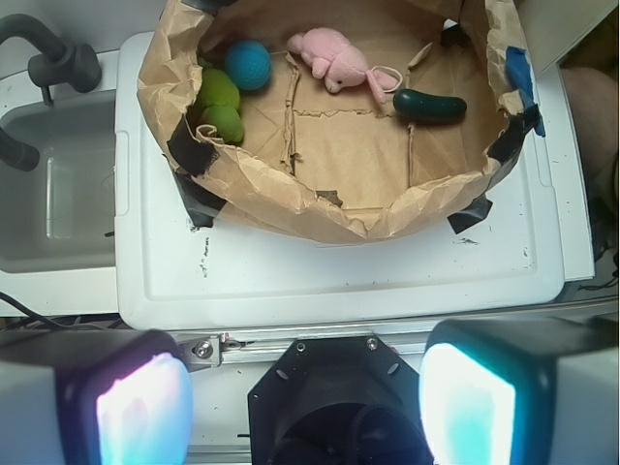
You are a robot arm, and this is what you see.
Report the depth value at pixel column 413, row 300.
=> 27.9 cm.
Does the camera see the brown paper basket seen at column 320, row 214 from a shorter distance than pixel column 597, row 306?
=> Yes.
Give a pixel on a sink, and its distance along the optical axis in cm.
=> column 53, row 185, 36.7 cm
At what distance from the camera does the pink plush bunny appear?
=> 27.1 cm.
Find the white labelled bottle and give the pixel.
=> Not found.
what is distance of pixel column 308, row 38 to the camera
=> 27.3 cm.
